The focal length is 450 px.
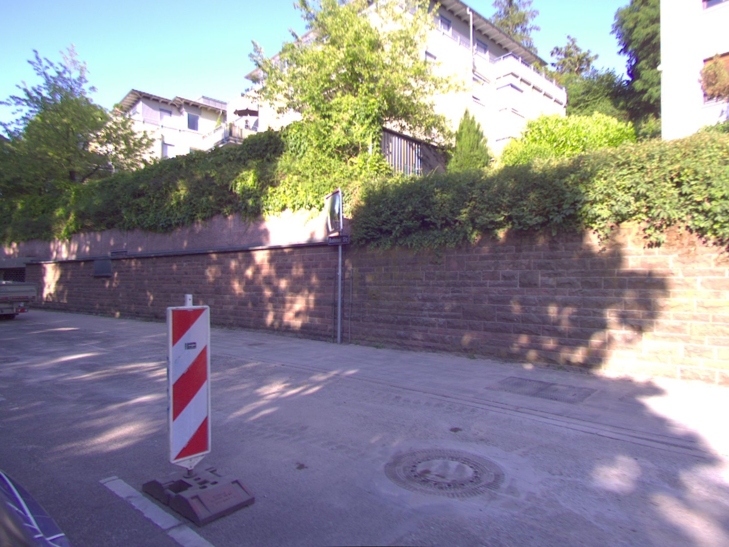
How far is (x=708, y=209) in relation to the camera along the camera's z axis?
600 cm

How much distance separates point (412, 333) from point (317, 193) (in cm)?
489

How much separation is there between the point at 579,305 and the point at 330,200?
5.61 metres

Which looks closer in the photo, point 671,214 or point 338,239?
point 671,214

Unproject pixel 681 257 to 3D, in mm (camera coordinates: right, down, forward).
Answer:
(4402, -217, 6171)

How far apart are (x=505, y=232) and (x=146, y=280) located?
45.4ft

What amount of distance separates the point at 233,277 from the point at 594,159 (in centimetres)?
1009

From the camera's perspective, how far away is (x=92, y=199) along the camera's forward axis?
21.5 m

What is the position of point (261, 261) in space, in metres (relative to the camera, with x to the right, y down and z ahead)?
(-2.85, -0.33, 12.74)

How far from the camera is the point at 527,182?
301 inches

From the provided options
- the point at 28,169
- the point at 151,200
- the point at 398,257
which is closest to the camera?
the point at 398,257

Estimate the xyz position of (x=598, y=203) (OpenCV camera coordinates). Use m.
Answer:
(3.72, -1.08, 7.09)

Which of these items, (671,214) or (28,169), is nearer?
(671,214)

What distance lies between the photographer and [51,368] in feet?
26.0

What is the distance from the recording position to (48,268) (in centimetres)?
2258

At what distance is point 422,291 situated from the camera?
911cm

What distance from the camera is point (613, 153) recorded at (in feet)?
24.1

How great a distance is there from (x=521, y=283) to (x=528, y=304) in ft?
1.15

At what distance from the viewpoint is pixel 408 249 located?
30.8ft

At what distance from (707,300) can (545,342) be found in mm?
2295

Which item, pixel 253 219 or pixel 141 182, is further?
pixel 141 182

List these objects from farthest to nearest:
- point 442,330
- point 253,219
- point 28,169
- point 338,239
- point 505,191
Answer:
1. point 28,169
2. point 253,219
3. point 338,239
4. point 442,330
5. point 505,191

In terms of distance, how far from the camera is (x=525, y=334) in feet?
25.0
